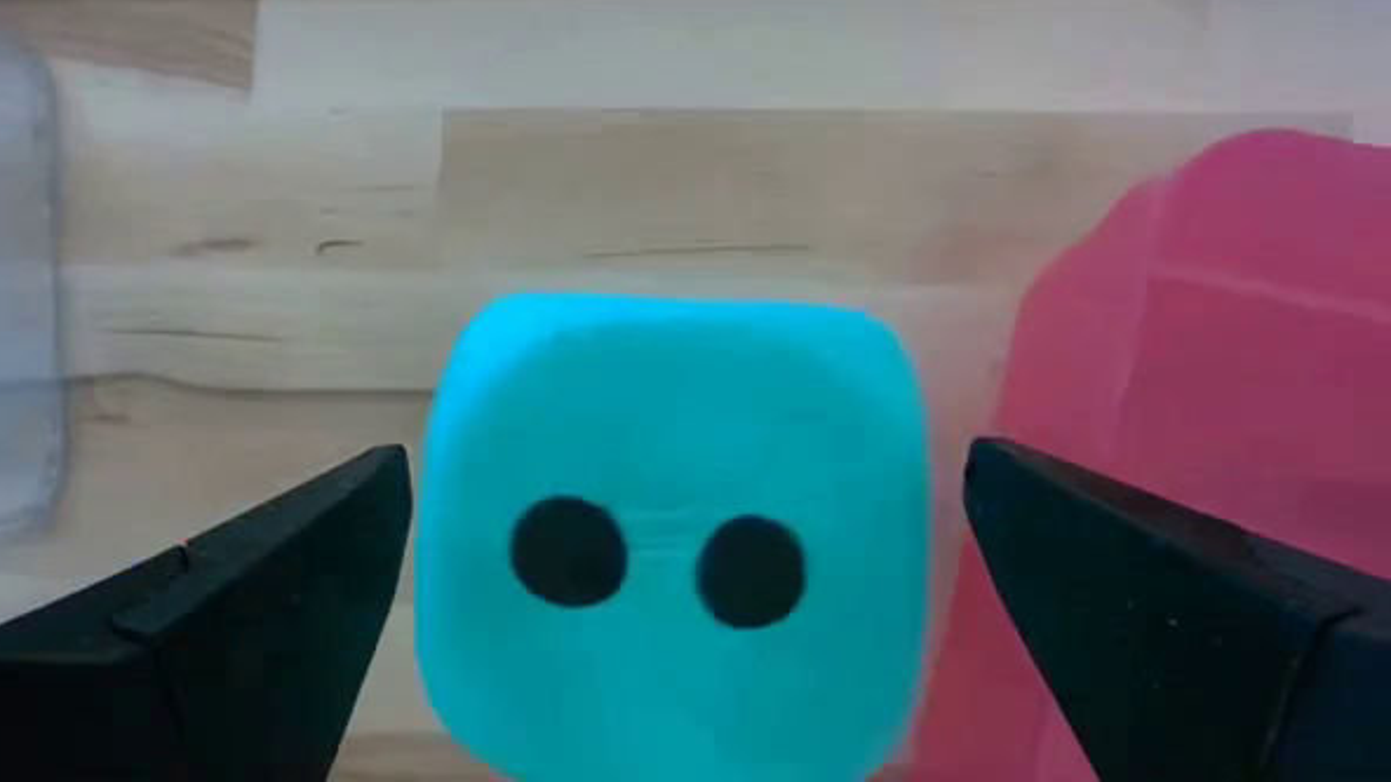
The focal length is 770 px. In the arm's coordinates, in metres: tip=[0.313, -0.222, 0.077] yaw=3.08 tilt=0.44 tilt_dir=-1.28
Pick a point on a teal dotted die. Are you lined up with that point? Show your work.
Teal dotted die: at (673, 550)
Spot straight below the gripper: (714, 482)
Offset right in the image ≈ -0.006 m
Offset up in the image ≈ -0.010 m
Image right, in the arm's axes = (cos(yaw), sin(yaw)) = (cos(3.08), sin(3.08)) = (-0.998, 0.062)
Image up, in the arm's axes = (-sin(yaw), cos(yaw)) = (-0.062, -0.998)
Move = offset right × image right + offset up × image up = -0.006 × (-0.998, 0.062) + (-0.010) × (-0.062, -0.998) = (0.007, 0.010) m
New position = tip + move = (0.313, -0.222) + (0.007, 0.010) = (0.320, -0.212) m
Distance to move = √(0.007² + 0.010²) = 0.012 m
Lined up (within 0.02 m)? 0.012 < 0.02, so yes
